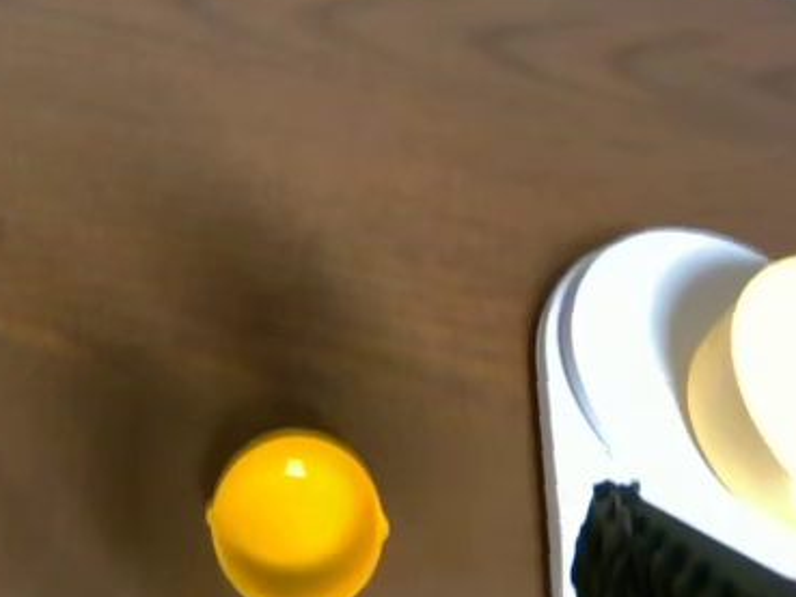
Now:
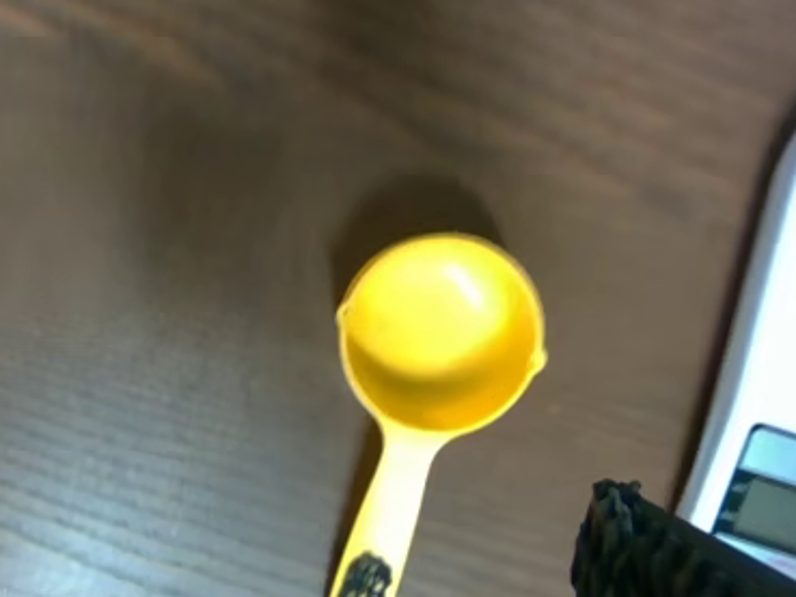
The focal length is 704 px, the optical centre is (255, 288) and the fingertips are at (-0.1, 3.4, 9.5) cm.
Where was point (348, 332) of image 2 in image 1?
[219, 533]
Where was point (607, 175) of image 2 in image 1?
[413, 379]
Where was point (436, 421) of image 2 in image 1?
out of view
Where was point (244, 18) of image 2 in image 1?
[109, 309]
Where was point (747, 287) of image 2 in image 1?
[544, 460]
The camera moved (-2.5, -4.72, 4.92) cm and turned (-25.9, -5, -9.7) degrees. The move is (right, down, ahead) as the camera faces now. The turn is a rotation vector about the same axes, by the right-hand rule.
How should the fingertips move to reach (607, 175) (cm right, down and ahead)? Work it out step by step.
Match in image 1: (413, 379)
Lens distortion: small
With the camera's turn undone = (413, 379) rotated by (25.9, 5, 9.7) degrees = (496, 85)
Disparity in x = 496 − 607 = -111 px
Pixels from centre = 496 − 255 = 241 px
Depth = (focal length × move right − pixels from centre × move ahead) / disparity = (704 × (-2.5) − 241 × 4.92) / (-111) = (-1760 − 1185.72) / (-111) = -2945.72 / (-111) = 26.5 cm
Right of the camera = (x − centre x) × depth / focal length = (607 − 255) × 26.5 / 704 = 13.2 cm
Down from the camera = (y − centre y) × depth / focal length = (175 − 288) × 26.5 / 704 = -4.3 cm
Offset = (right, down, depth) − fingertips = (13.2, -4.3, 26.5) − (-0.1, 3.4, 9.5) = (13.3, -7.7, 17.0) cm
Between the fingers? no
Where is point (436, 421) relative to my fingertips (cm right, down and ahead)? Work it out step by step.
Match in image 1: out of view, so can't triangulate
Estimated depth ≈ 23.0 cm
Right of the camera = (x − centre x) × depth / focal length = (436 − 255) × 23.0 / 704 = 5.9 cm
Down from the camera = (y − centre y) × depth / focal length = (421 − 288) × 23.0 / 704 = 4.3 cm
Offset = (right, down, depth) − fingertips = (5.9, 4.3, 23.0) − (-0.1, 3.4, 9.5) = (6.0, 0.9, 13.5) cm
Between the fingers? no
